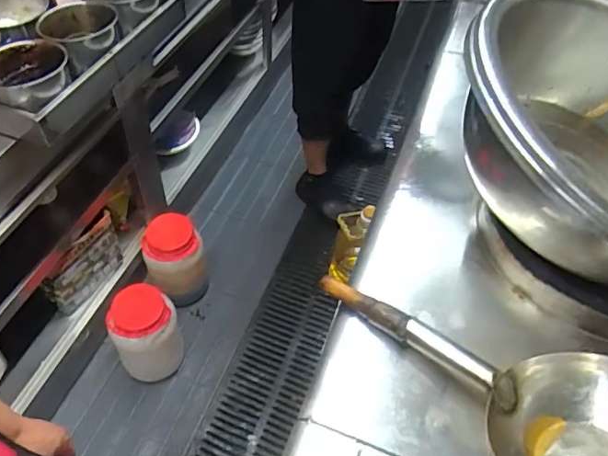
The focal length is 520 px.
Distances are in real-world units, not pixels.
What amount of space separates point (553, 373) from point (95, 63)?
91.0cm

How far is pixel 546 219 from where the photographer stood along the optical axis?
0.685 meters

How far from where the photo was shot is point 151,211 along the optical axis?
159.2 centimetres

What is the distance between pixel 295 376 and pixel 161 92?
917mm

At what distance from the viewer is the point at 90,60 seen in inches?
39.07

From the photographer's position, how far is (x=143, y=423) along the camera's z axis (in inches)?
55.39

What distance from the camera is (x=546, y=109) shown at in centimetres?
88.0

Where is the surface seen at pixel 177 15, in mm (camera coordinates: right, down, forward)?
(-293, -492, 1159)

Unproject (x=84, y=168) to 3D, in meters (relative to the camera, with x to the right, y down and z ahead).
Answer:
(-0.589, -0.158, 1.327)

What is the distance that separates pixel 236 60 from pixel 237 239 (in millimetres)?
834

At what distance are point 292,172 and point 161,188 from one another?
574 mm

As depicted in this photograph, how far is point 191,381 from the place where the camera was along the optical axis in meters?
1.504

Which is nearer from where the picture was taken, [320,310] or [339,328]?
[339,328]

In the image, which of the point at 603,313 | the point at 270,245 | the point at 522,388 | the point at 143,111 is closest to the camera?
the point at 522,388

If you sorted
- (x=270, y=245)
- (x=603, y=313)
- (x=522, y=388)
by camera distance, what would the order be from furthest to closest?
(x=270, y=245) → (x=603, y=313) → (x=522, y=388)

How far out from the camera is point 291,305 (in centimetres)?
171.4

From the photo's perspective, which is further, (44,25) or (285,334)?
(285,334)

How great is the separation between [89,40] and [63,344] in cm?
78.4

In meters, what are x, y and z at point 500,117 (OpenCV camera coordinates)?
(0.239, -0.137, 0.669)

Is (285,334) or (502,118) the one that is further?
(285,334)

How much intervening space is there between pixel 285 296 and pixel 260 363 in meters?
0.263

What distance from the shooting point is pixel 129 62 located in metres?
1.121

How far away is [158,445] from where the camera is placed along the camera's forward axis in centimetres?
137.8
